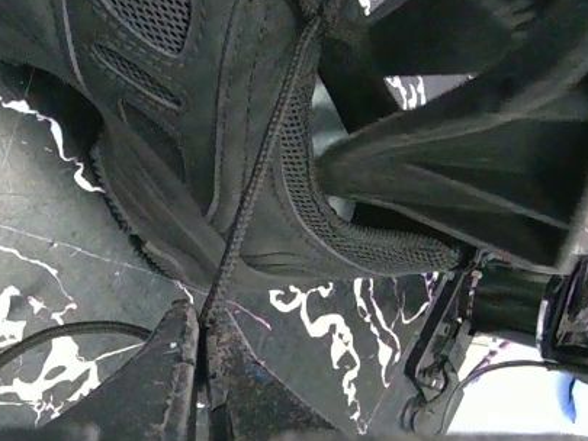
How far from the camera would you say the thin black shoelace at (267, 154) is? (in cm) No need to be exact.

The thin black shoelace at (267, 154) sits about 16 cm away.

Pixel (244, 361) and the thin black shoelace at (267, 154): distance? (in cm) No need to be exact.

roughly 7 cm

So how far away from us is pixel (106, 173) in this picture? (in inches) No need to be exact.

The depth is 9 in.

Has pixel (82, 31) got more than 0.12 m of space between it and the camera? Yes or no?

Yes.

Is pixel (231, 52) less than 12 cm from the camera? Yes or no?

No.

